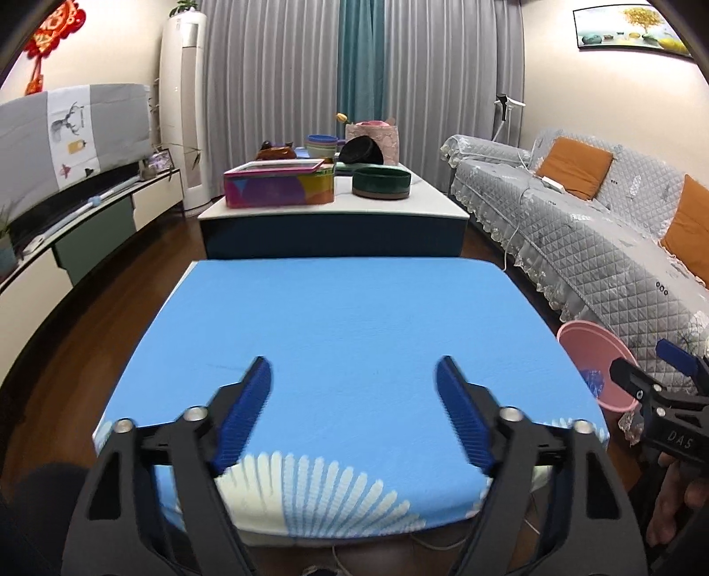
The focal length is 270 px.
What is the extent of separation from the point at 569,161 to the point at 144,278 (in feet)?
8.224

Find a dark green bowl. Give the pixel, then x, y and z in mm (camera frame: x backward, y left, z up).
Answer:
[381,182], at (-577, -59, 238)

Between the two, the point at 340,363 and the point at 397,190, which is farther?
the point at 397,190

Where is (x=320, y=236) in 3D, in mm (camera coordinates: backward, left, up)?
(-550, 72, 107)

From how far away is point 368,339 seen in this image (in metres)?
0.376

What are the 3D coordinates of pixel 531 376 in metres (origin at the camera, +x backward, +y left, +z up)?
(-0.309, -0.246, -0.123)

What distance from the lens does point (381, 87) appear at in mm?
1788

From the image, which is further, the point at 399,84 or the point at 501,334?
the point at 399,84

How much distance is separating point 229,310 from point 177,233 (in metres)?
1.573

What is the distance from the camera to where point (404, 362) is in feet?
1.119

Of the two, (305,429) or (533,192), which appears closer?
(305,429)

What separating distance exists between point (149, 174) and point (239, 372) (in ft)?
5.475

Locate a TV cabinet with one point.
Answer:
[96,240]

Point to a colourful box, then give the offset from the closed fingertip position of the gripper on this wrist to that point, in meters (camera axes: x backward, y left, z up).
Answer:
[279,184], offset (-0.388, 0.155, 0.250)

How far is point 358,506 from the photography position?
0.617 ft

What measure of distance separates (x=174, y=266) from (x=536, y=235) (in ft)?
5.612

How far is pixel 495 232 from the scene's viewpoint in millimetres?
1264

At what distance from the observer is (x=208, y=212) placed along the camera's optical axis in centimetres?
53.4

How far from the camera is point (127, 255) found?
50.08 inches

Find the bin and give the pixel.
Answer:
[590,350]

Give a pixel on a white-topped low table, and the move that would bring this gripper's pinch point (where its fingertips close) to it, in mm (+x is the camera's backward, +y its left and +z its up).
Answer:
(337, 208), offset (-405, 35, 197)

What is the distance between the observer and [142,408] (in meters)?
0.239
